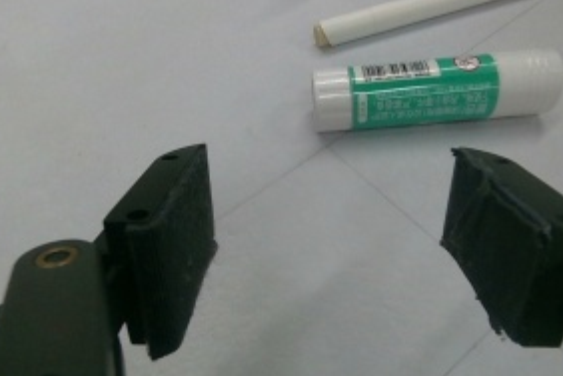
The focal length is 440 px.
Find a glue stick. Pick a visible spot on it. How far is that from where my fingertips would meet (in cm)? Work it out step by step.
Where the fingertips would meet: at (320, 201), depth ≈ 10.8 cm
Glue stick: at (506, 85), depth ≈ 16.5 cm
Ahead = object depth − fingertip depth = 16.5 − 10.8 = 5.7 cm
Right of the fingertips ≈ 7.3 cm
Down from the fingertips ≈ -4.7 cm
Straight-line distance = √(ahead² + right² + down²) = √(5.7² + 7.3² + (-4.7)²) = 10.4 cm
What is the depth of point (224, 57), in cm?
21.5
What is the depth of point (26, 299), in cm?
6.6
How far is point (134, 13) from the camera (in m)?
0.240
